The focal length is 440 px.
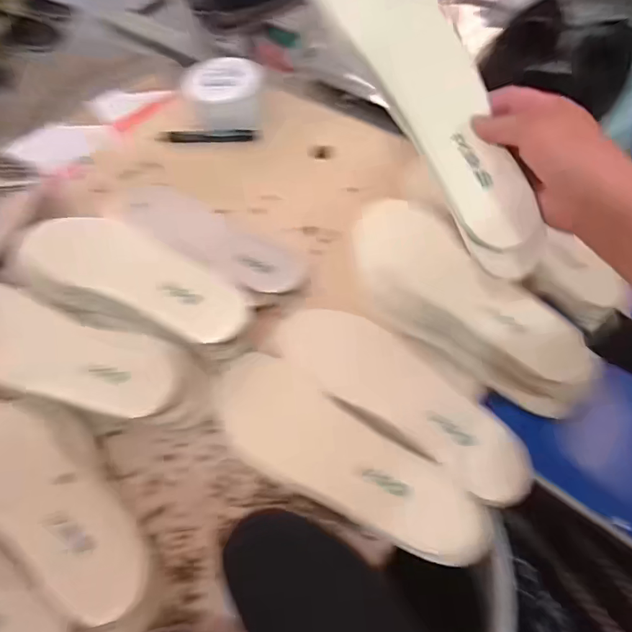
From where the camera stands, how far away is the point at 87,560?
35.0 centimetres

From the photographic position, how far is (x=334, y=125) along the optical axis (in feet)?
2.010

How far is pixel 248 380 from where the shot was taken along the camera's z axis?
0.422m

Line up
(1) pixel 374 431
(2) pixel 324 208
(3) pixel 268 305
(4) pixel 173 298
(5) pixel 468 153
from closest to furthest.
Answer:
(5) pixel 468 153
(1) pixel 374 431
(4) pixel 173 298
(3) pixel 268 305
(2) pixel 324 208

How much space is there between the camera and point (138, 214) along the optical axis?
52.1cm

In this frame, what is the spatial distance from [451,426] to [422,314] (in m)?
0.115

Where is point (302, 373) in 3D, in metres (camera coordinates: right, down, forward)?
(-0.013, 0.055, 0.419)

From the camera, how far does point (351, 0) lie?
0.976 feet

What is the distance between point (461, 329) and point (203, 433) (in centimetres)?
26.3

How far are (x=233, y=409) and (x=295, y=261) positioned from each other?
18.2 centimetres

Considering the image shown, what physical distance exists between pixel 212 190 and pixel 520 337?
0.412 metres

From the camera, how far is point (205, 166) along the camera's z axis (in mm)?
604

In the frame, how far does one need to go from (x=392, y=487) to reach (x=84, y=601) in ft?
0.833

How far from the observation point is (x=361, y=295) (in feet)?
1.549

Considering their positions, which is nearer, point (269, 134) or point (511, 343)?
point (511, 343)

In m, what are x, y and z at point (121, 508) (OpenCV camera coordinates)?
(-0.166, 0.165, 0.376)

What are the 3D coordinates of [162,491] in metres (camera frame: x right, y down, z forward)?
(-0.136, 0.156, 0.391)

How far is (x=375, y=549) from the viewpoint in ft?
1.154

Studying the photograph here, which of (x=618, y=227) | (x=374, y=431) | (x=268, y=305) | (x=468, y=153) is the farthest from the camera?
(x=268, y=305)

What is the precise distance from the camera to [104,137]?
666 mm

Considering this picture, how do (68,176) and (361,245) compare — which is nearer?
(361,245)

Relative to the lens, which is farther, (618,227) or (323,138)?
(323,138)

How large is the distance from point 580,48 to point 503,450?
0.585m
